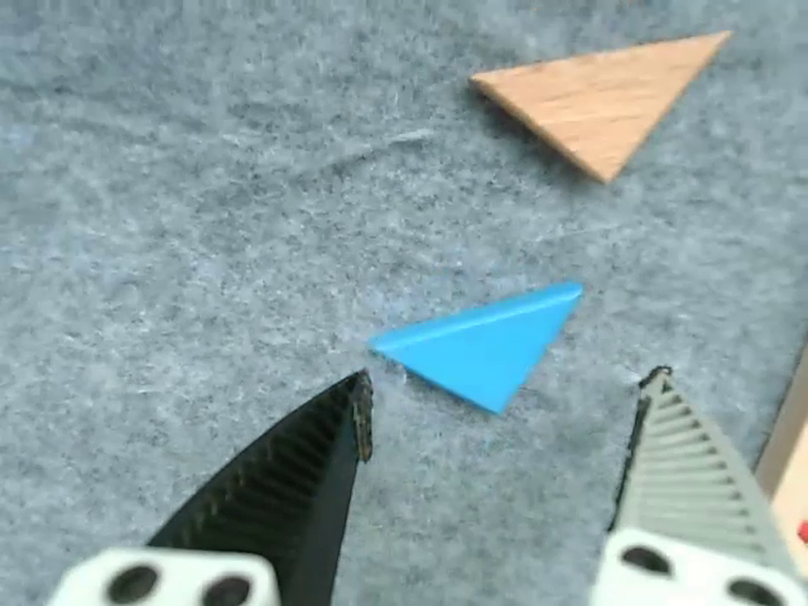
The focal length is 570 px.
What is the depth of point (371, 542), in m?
0.152
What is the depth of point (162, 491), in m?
0.148
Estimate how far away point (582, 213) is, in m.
0.124
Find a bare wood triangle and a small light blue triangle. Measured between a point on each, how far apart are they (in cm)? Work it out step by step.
Bare wood triangle: pixel (599, 97), depth ≈ 10.9 cm
Small light blue triangle: pixel (482, 345), depth ≈ 12.8 cm
Offset in the image plane ≈ 5.2 cm
Depth offset = 12.8 − 10.9 = 1.9 cm
Straight-line distance = √(offset in the image plane² + depth offset²) = √(5.2² + 1.9²) = 5.5 cm
